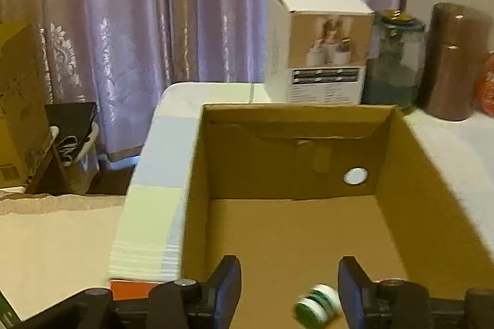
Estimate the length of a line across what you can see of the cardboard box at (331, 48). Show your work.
Physical span ≈ 16.0 cm
Endpoints: (266, 46), (367, 50)
Span in the image = √((367 − 266)² + (50 − 46)²) = 101 px
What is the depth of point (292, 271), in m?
0.403
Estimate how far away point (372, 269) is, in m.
0.411
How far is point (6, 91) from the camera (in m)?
0.823
